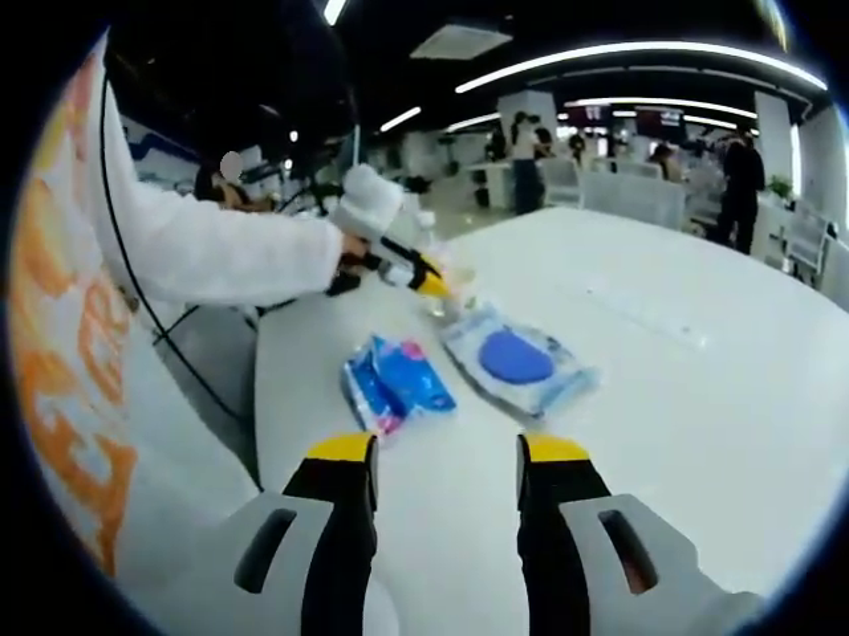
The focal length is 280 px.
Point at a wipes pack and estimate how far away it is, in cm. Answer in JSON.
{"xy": [393, 387], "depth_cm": 31.1}
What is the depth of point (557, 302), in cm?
45.5
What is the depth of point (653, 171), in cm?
158.6
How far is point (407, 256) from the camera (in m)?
0.360
